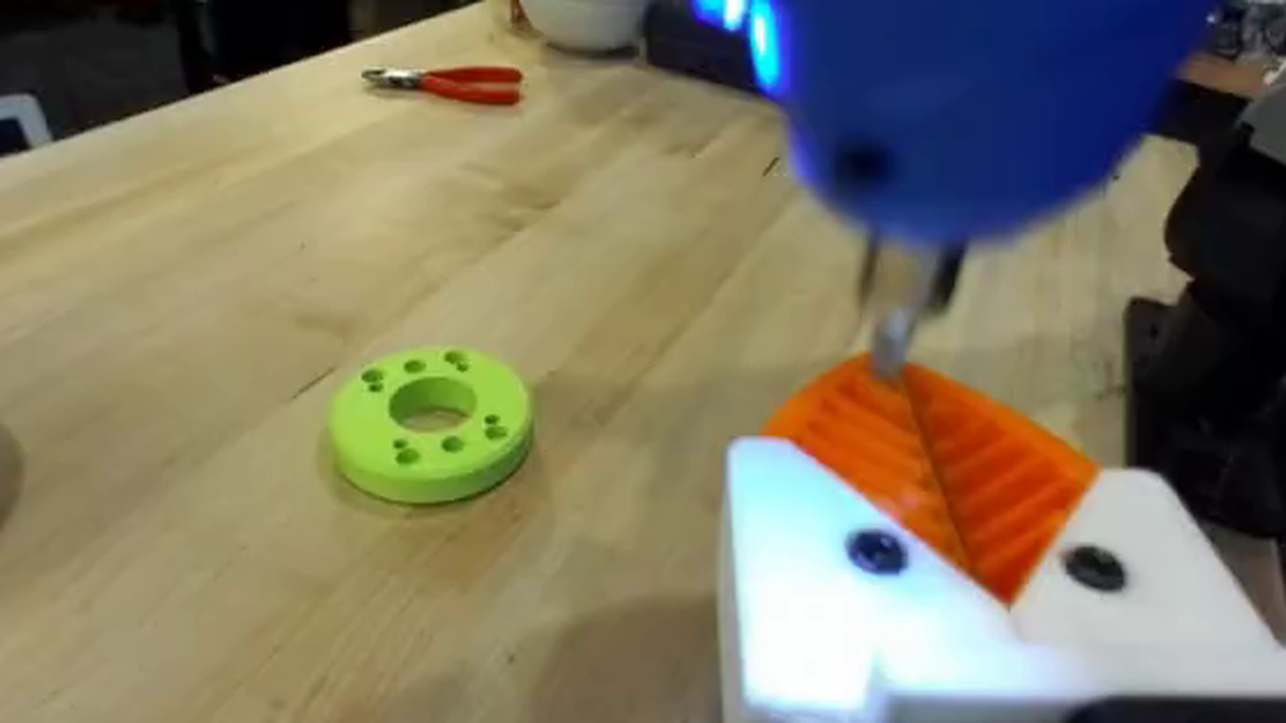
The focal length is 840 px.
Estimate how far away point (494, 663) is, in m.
0.305
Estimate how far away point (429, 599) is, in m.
0.323
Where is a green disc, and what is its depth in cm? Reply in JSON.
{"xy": [429, 415], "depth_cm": 39.7}
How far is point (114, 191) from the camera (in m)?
0.533
